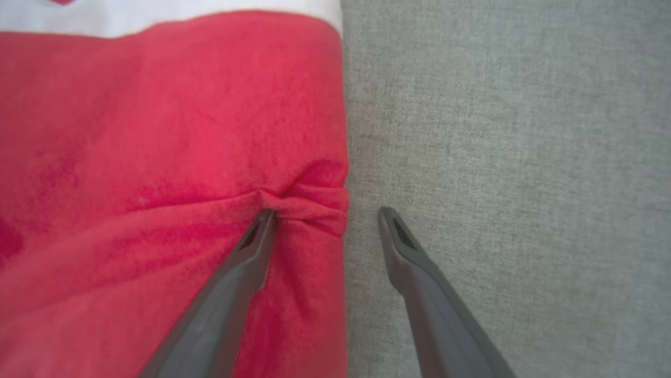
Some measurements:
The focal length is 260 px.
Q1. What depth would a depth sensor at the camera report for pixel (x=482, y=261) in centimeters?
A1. 9.9

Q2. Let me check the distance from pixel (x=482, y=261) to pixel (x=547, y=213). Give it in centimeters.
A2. 3.0

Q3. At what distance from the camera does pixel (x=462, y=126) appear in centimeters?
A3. 10.2

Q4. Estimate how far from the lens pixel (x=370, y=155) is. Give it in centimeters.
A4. 10.9

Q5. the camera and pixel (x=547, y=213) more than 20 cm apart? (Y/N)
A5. N

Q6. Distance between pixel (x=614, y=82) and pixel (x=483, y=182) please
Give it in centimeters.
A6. 6.3

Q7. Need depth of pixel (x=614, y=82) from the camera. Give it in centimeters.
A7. 9.2

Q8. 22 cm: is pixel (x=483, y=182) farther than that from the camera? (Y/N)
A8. N

